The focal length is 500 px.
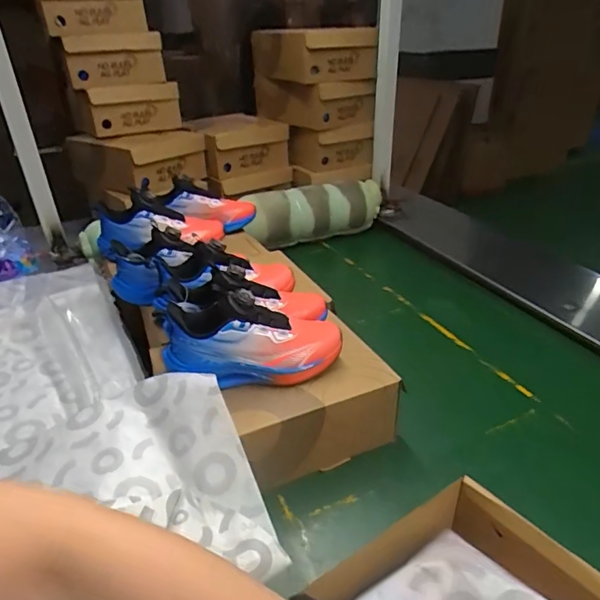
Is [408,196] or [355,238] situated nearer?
[355,238]

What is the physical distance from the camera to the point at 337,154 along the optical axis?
146.6cm

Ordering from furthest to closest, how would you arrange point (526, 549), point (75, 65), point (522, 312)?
point (75, 65) > point (522, 312) > point (526, 549)

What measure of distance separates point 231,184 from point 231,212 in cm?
32.4

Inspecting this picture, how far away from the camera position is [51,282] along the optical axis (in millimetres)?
1022

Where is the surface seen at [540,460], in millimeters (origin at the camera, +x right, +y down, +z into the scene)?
(354, 236, 716)

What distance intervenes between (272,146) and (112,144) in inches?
16.45

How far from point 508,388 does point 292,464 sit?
0.42 meters

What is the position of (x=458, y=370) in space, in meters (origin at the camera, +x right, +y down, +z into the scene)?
(0.278, 0.125, 0.872)

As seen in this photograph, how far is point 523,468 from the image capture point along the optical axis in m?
0.71

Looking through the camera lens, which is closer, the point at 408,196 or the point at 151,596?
the point at 151,596

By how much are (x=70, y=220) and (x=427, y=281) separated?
1027 millimetres

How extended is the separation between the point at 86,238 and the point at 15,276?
0.572 ft

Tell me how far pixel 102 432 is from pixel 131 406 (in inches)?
1.82

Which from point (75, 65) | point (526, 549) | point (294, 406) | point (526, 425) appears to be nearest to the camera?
point (526, 549)

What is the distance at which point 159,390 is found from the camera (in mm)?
634

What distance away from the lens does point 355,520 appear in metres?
0.62

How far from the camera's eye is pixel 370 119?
1.45 meters

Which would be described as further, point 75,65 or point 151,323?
point 75,65

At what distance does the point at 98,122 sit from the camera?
1.31 meters

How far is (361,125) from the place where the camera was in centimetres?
144.9

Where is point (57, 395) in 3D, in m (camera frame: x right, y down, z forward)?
(-0.345, 0.137, 0.717)

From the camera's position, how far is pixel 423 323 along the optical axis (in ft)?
3.30
